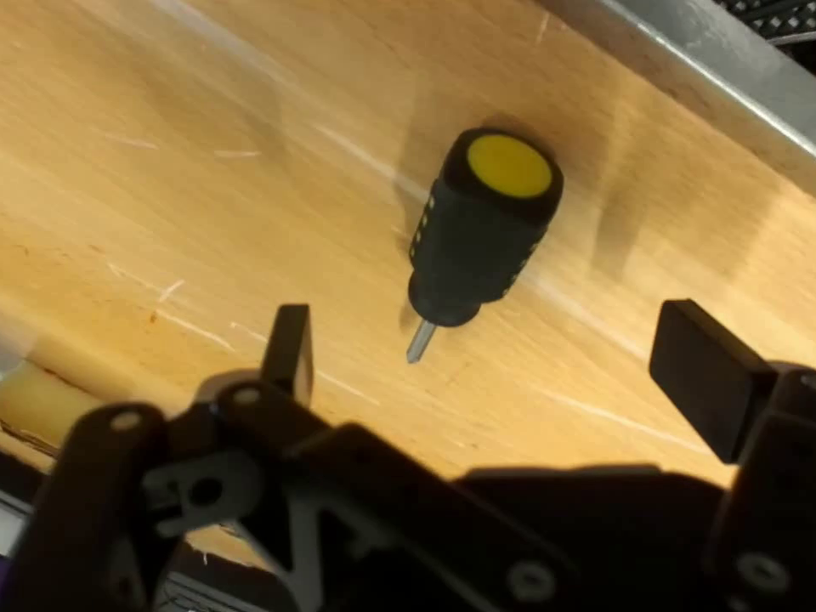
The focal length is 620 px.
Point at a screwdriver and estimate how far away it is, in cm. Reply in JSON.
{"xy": [479, 229], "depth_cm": 14.9}
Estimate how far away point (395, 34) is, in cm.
15.3
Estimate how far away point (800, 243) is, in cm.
15.8
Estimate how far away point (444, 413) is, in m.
0.28
